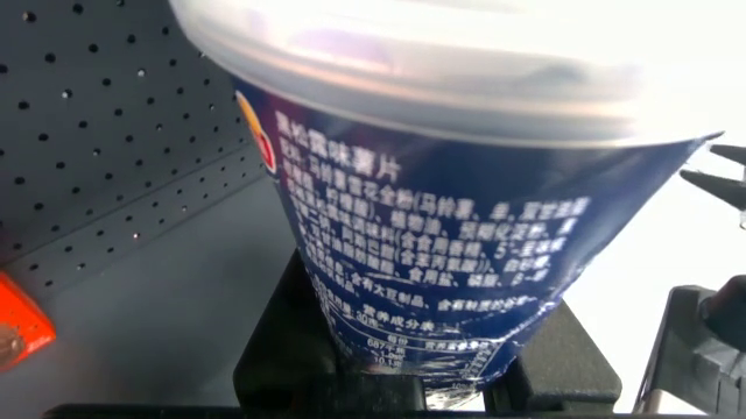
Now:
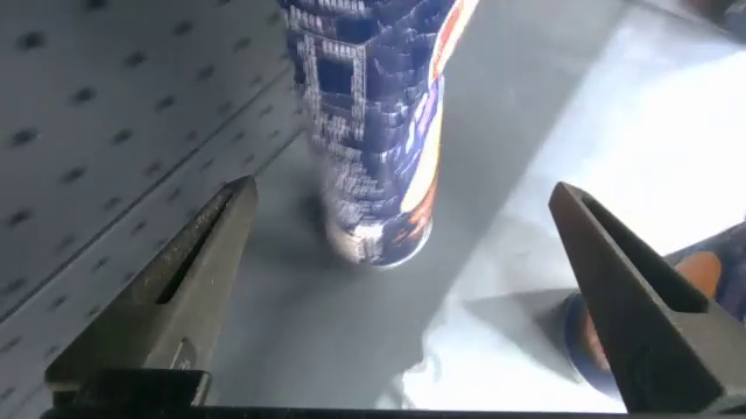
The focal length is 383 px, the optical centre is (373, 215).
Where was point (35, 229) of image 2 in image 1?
[141, 171]
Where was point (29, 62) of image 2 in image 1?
[176, 97]
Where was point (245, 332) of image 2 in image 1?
[220, 271]
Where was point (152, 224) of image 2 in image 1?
[185, 192]
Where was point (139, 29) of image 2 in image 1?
[218, 94]
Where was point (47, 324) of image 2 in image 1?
[117, 230]
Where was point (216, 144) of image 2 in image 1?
[231, 159]
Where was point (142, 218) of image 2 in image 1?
[182, 186]
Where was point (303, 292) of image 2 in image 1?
[261, 255]
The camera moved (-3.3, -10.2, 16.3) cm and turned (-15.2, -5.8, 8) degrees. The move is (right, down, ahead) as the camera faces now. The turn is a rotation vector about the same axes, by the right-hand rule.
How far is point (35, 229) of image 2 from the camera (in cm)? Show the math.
In image 1: (141, 171)
Lens distortion: small
Without the rotation = (141, 171) rotated by (15.2, 5.8, -8) degrees = (169, 99)
Parallax in x = 169 − 35 = 134 px
Pixels from centre = 169 − 373 = -204 px
Depth = (focal length × move right − pixels from centre × move ahead) ÷ parallax = (383 × (-3.3) − (-204) × 16.3) ÷ 134 = (-1263.9 − (-3325.2)) ÷ 134 = 2061.3 ÷ 134 = 15.4 cm
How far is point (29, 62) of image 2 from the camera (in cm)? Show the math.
In image 1: (176, 97)
Lens distortion: small
Without the rotation = (176, 97) rotated by (15.2, 5.8, -8) degrees = (181, 12)
Parallax in x = 181 − 29 = 152 px
Pixels from centre = 181 − 373 = -192 px
Depth = (focal length × move right − pixels from centre × move ahead) ÷ parallax = (383 × (-3.3) − (-192) × 16.3) ÷ 152 = (-1263.9 − (-3129.6)) ÷ 152 = 1865.7 ÷ 152 = 12.3 cm
